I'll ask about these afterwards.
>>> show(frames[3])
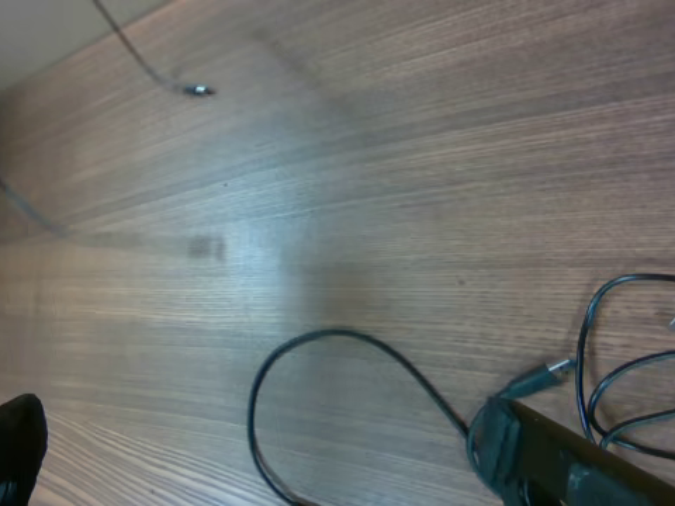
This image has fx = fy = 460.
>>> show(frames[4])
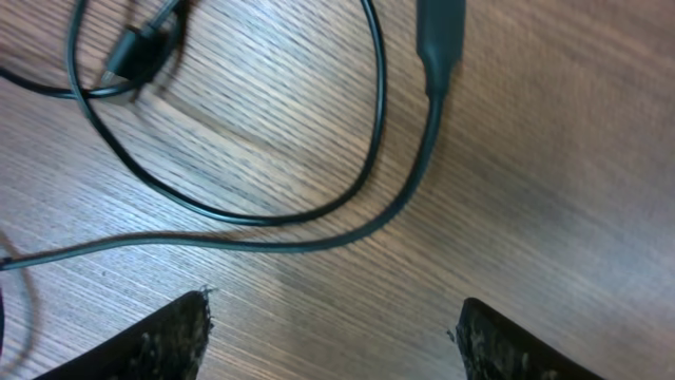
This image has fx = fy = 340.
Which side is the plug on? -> right
